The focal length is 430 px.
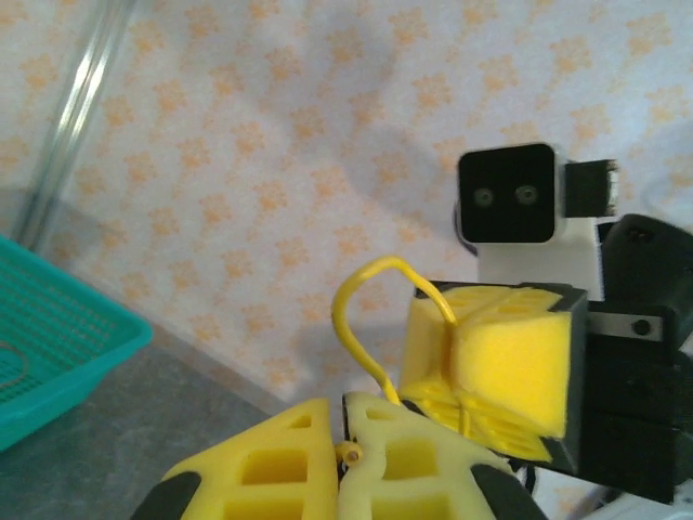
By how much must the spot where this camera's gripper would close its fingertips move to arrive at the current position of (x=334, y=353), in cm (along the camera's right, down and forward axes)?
(-1.3, 11.3, 58.7)

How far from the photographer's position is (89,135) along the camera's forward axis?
0.69 metres

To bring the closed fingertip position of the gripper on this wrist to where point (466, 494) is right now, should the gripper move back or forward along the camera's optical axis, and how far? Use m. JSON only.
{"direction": "back", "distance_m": 0.037}

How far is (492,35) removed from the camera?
22.96 inches

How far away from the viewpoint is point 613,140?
581 mm

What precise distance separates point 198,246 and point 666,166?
693 mm

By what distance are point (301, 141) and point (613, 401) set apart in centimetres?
56.6

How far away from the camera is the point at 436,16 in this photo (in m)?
0.59

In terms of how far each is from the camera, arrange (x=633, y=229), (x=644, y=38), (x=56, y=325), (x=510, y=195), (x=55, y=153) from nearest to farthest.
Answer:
(x=510, y=195)
(x=633, y=229)
(x=56, y=325)
(x=644, y=38)
(x=55, y=153)

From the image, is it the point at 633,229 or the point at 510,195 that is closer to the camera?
the point at 510,195

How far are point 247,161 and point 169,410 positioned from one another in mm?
371

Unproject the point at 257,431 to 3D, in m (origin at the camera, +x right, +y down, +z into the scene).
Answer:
(-0.015, 0.030, 0.074)

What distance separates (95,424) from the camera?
0.47 m

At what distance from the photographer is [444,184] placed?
622 mm

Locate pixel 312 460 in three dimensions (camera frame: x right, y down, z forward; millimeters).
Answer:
(-5, 31, 67)

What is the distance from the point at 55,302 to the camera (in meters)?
0.49

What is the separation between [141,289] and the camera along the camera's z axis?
2.347 ft

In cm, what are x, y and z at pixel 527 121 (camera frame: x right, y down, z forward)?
(26.1, -19.5, 59.3)

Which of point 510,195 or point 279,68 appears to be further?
point 279,68

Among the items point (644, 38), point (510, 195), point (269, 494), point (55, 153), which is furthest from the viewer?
point (55, 153)

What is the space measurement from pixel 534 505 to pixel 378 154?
606mm

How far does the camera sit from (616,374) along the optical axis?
0.15 metres

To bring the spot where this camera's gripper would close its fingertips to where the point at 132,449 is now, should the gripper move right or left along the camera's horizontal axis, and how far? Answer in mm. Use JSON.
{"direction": "left", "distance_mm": 229}

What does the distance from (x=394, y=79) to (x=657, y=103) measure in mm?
354

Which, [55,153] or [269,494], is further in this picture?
[55,153]

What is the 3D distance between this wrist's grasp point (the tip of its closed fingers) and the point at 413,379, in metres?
0.04

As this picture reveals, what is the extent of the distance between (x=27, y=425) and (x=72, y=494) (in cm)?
7.5
